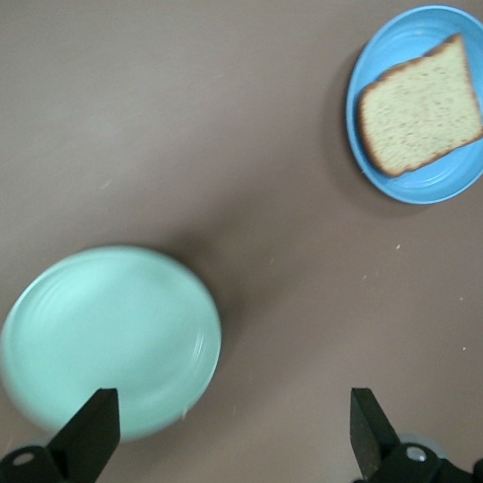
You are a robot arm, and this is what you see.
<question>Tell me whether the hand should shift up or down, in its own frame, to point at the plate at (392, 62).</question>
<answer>It's up in the gripper's frame.</answer>
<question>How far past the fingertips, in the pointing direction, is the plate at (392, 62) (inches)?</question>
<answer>Something like 10.8 in.</answer>
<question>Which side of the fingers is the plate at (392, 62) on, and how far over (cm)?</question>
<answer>About 14.9 cm right, I think.</answer>
